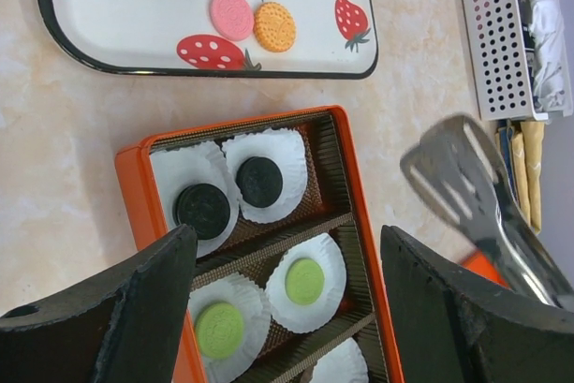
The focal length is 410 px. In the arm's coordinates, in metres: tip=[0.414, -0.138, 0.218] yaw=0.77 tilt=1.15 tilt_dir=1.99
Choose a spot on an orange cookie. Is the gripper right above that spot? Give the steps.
Orange cookie: pixel (275, 27)
Going straight down, the gripper lands at: (124, 240)
Gap right in the image ~ 0.123 m
Gap up in the image ~ 0.207 m
Image right, in the arm's axes = (cos(yaw), sin(yaw)) = (cos(0.77), sin(0.77)) = (0.718, 0.696)
Image up, in the arm's axes = (-sin(yaw), cos(yaw)) = (-0.696, 0.718)
Move = gap right * image right + gap up * image up = 0.123 * (0.718, 0.696) + 0.207 * (-0.696, 0.718) = (-0.056, 0.234) m
New position = tip + move = (0.414, -0.138) + (-0.056, 0.234) = (0.358, 0.096) m
Distance to move = sqrt((-0.056)**2 + 0.234**2) = 0.241 m
Lined up (within 0.02 m)? 0.241 >= 0.02, so no
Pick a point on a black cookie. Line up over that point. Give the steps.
Black cookie: pixel (201, 209)
Going straight down, the gripper lands at: (124, 240)
Gap right in the image ~ 0.055 m
Gap up in the image ~ 0.026 m
Image right, in the arm's axes = (cos(yaw), sin(yaw)) = (cos(0.77), sin(0.77)) = (0.718, 0.696)
Image up, in the arm's axes = (-sin(yaw), cos(yaw)) = (-0.696, 0.718)
Move = gap right * image right + gap up * image up = 0.055 * (0.718, 0.696) + 0.026 * (-0.696, 0.718) = (0.021, 0.057) m
New position = tip + move = (0.414, -0.138) + (0.021, 0.057) = (0.435, -0.081) m
Distance to move = sqrt(0.021**2 + 0.057**2) = 0.061 m
Lined up to begin with (within 0.02 m)? 0.061 >= 0.02, so no
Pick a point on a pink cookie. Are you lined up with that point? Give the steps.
Pink cookie: pixel (231, 12)
Going straight down, the gripper lands at: (124, 240)
Gap right in the image ~ 0.076 m
Gap up in the image ~ 0.206 m
Image right, in the arm's axes = (cos(yaw), sin(yaw)) = (cos(0.77), sin(0.77)) = (0.718, 0.696)
Image up, in the arm's axes = (-sin(yaw), cos(yaw)) = (-0.696, 0.718)
Move = gap right * image right + gap up * image up = 0.076 * (0.718, 0.696) + 0.206 * (-0.696, 0.718) = (-0.089, 0.201) m
New position = tip + move = (0.414, -0.138) + (-0.089, 0.201) = (0.325, 0.063) m
Distance to move = sqrt((-0.089)**2 + 0.201**2) = 0.220 m
Lined up (within 0.02 m)? 0.220 >= 0.02, so no
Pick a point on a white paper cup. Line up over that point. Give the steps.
White paper cup: pixel (187, 167)
Going straight down, the gripper lands at: (124, 240)
Gap right in the image ~ 0.042 m
Gap up in the image ~ 0.059 m
Image right, in the arm's axes = (cos(yaw), sin(yaw)) = (cos(0.77), sin(0.77)) = (0.718, 0.696)
Image up, in the arm's axes = (-sin(yaw), cos(yaw)) = (-0.696, 0.718)
Move = gap right * image right + gap up * image up = 0.042 * (0.718, 0.696) + 0.059 * (-0.696, 0.718) = (-0.011, 0.072) m
New position = tip + move = (0.414, -0.138) + (-0.011, 0.072) = (0.403, -0.066) m
Distance to move = sqrt((-0.011)**2 + 0.072**2) = 0.073 m
Lined up to begin with (within 0.02 m)? 0.073 >= 0.02, so no
